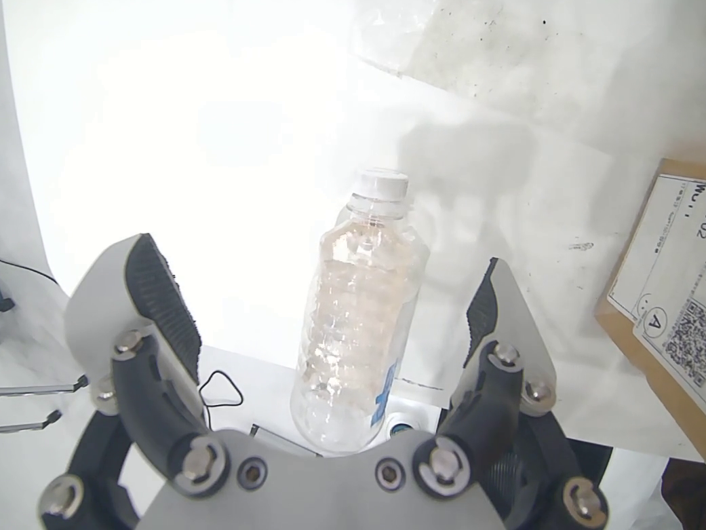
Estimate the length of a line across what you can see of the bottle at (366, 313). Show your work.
Physical size ≈ 6.4 cm
Opposite edges: (307, 299), (410, 324)
Size in pixels = √((410 - 307)² + (324 - 299)²) = 106 px
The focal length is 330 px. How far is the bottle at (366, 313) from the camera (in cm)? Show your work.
Depth = focal length · physical size / size in pixels = 330 · 6.4 / 106 = 19.9 cm
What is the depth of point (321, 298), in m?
0.192
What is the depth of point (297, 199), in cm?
22.2
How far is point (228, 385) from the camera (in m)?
1.169
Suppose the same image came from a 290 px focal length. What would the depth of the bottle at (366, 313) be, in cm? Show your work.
Depth = focal length · physical size / size in pixels = 290 · 6.4 / 106 = 17.5 cm
